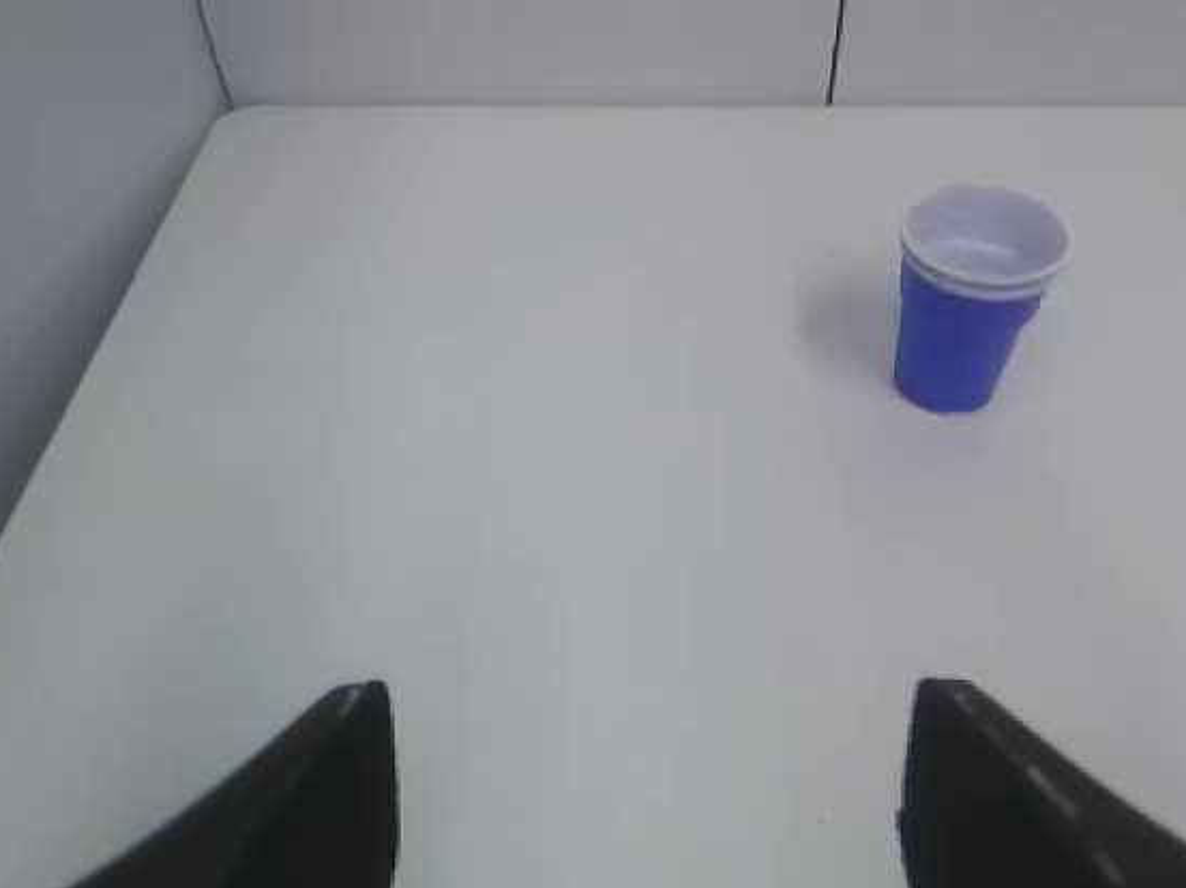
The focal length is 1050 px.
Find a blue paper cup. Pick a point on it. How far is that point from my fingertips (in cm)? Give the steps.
Where the fingertips would meet: pixel (648, 757), depth ≈ 12.0 cm
Blue paper cup: pixel (983, 247), depth ≈ 50.3 cm
Forward = object depth - fingertip depth = 50.3 - 12.0 = 38.3 cm
Right of the fingertips ≈ 16.6 cm
Down from the fingertips ≈ -14.2 cm
Total distance = √(forward² + right² + down²) = √(38.3² + 16.6² + (-14.2)²) = 44.1 cm
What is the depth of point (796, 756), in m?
0.398
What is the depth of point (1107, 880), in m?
0.078
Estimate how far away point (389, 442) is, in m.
0.509
